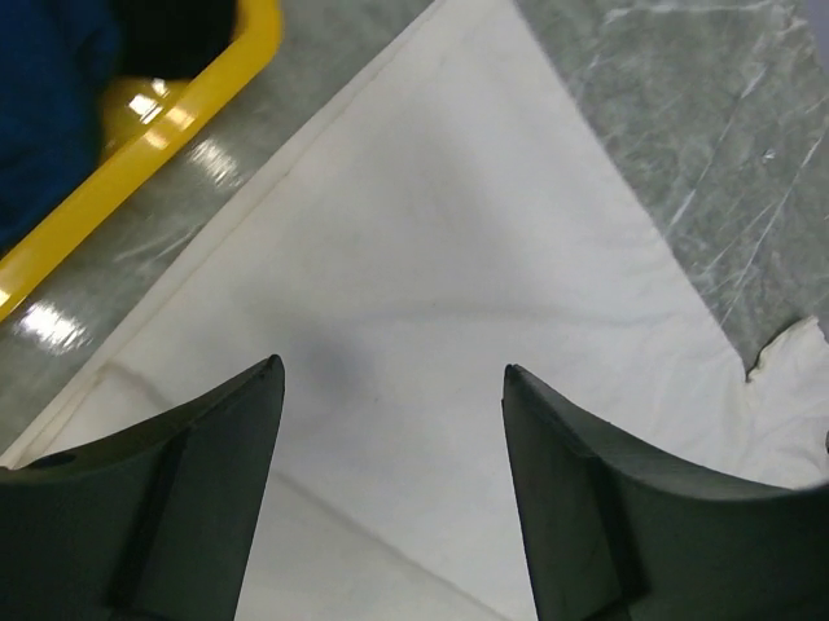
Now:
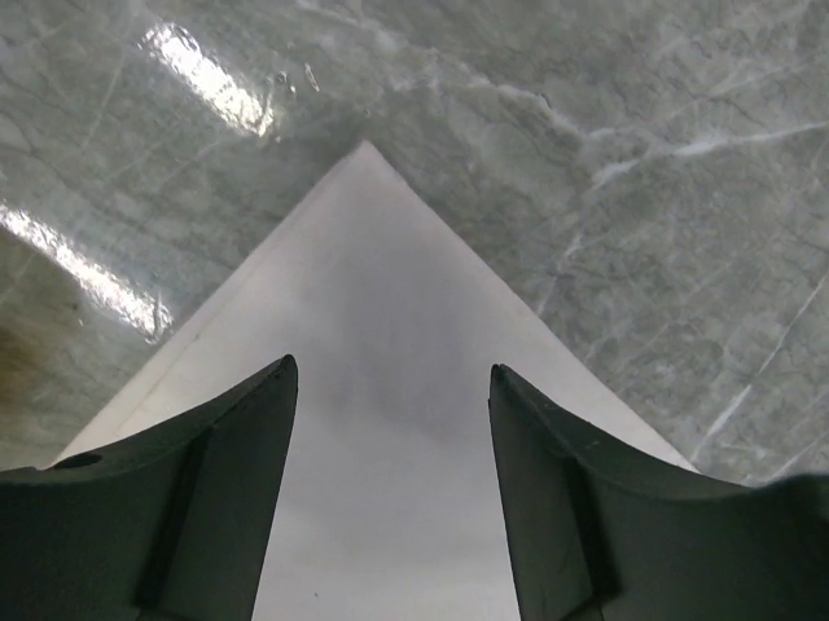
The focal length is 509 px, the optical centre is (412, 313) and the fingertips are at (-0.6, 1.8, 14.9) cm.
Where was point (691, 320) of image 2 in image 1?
[660, 132]
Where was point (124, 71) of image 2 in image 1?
out of view
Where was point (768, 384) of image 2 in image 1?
[704, 191]
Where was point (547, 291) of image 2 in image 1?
[579, 92]
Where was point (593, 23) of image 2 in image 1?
out of view
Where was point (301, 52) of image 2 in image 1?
out of view
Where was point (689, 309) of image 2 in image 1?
[659, 124]
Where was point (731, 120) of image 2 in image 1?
out of view
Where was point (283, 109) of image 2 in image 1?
out of view
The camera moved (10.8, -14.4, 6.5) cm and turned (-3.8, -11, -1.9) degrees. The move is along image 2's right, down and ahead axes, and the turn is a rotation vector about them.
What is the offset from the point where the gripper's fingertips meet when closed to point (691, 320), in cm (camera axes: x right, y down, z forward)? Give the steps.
Same point in image 1: (660, 132)
Lens distortion: small
With the camera's turn undone = (660, 132) rotated by (3.8, 11, 1.9) degrees = (813, 78)
Disparity in y = 78 - 320 = -242 px
Pixels from centre = 78 - 313 = -235 px
Depth = (focal length × move down - pixels from centre × move ahead) / disparity = (509 × (-14.4) - (-235) × 6.5) / (-242) = (-7329.6 - (-1527.5)) / (-242) = -5802.1 / (-242) = 24.0 cm
Right of the camera = (x - centre x) × depth / focal length = (691 - 412) × 24.0 / 509 = 13.2 cm
Down from the camera = (y - centre y) × depth / focal length = (320 - 313) × 24.0 / 509 = 0.3 cm
From the fingertips = (right, down, depth) - fingertips = (13.2, 0.3, 24.0) - (-0.6, 1.8, 14.9) = (13.8, -1.5, 9.1) cm
Between the fingers? no
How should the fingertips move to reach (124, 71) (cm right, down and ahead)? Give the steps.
Same point in image 1: out of view, so can't triangulate
Estimated depth ≈ 15.6 cm
Right of the camera ≈ -9.0 cm
Down from the camera ≈ -7.5 cm
From the fingertips = (right, down, depth) - fingertips = (-9.0, -7.5, 15.6) - (-0.6, 1.8, 14.9) = (-8.4, -9.3, 0.7) cm
Between the fingers? no
